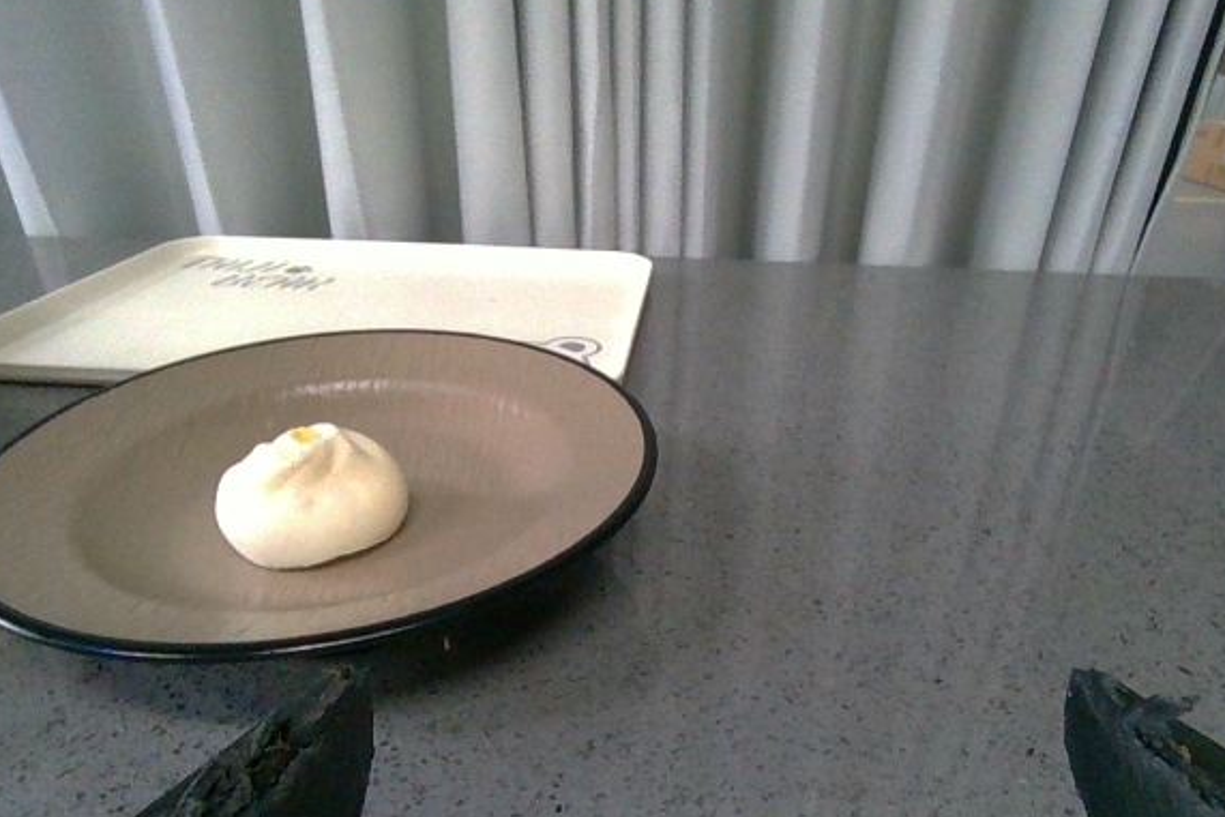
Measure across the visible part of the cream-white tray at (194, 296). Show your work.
True size ≈ 39.4 cm
Opposite edges: (13, 310), (640, 307)
Size in the image = √((640 - 13)² + (310 - 307)²) = 627 px
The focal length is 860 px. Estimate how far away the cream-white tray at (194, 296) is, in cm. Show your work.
Depth = focal length · true size / size in the image = 860 · 39.4 / 627 = 54.0 cm
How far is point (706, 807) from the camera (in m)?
0.223
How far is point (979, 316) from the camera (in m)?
0.587
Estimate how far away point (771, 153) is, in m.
0.677
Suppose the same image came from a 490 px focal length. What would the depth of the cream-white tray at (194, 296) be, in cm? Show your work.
Depth = focal length · true size / size in the image = 490 · 39.4 / 627 = 30.8 cm
